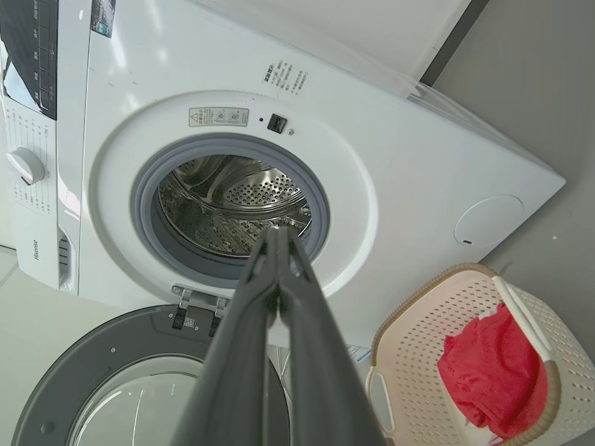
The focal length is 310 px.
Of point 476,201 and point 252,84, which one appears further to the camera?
point 476,201

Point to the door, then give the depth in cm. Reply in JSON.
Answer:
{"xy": [139, 378], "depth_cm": 52.2}

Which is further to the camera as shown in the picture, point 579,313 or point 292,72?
point 579,313

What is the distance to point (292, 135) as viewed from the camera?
0.440 meters

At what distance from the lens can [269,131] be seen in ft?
1.424

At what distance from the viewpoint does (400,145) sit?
0.440 m

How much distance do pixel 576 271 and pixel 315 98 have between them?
1.555 feet

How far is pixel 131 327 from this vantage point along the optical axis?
553mm

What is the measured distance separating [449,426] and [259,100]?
24.81 inches

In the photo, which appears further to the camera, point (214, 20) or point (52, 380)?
point (52, 380)

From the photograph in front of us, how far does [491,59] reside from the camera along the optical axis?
0.773 m

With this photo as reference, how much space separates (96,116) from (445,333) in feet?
2.285

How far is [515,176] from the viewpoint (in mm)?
489

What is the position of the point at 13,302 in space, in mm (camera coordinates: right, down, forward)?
(-1139, 322, 1116)

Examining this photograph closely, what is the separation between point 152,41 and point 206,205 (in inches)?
25.57

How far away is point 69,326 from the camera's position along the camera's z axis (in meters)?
1.096

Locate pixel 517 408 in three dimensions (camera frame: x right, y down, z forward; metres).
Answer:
(0.303, 0.256, 0.434)

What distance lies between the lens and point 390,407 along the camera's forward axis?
55.2 cm
